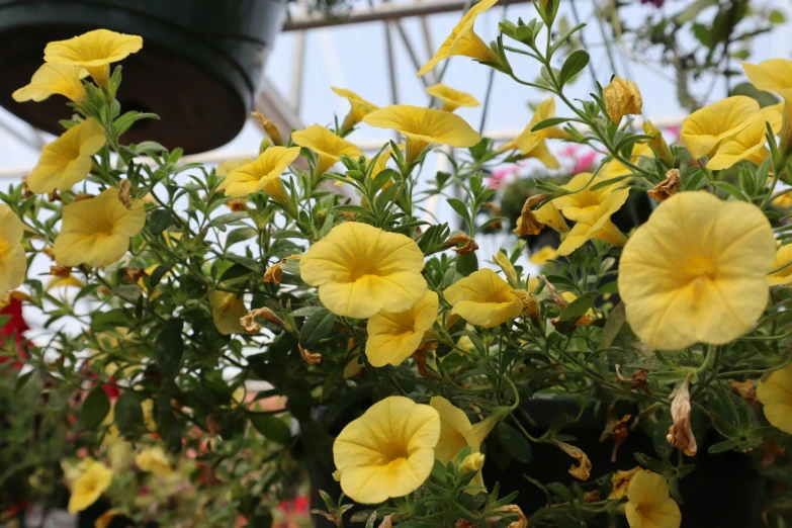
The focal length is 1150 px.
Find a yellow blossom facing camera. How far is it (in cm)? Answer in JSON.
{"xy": [697, 272], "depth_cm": 21.4}
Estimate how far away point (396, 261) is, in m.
0.25
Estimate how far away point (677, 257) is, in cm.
21.5
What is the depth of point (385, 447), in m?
0.25
